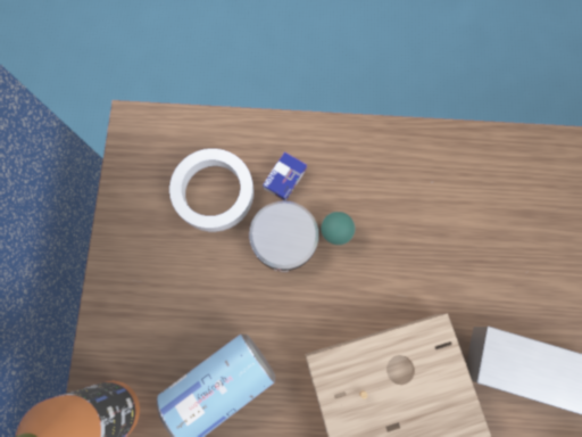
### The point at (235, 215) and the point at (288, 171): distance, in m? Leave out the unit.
0.090

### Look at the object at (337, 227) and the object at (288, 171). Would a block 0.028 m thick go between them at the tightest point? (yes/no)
Yes

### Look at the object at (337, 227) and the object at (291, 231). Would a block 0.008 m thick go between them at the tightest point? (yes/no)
No

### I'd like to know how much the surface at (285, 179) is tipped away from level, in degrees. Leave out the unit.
0

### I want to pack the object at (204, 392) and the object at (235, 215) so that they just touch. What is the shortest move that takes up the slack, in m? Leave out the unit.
0.134

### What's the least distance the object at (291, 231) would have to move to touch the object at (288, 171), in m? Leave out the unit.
0.007

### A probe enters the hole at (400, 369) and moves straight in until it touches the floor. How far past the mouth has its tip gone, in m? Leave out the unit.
0.011

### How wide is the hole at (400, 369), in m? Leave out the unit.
0.032

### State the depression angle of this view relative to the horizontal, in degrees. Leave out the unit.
77

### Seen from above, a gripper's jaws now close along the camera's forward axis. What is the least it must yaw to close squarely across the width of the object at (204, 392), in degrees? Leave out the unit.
36

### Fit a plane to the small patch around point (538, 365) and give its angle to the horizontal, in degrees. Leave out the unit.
0

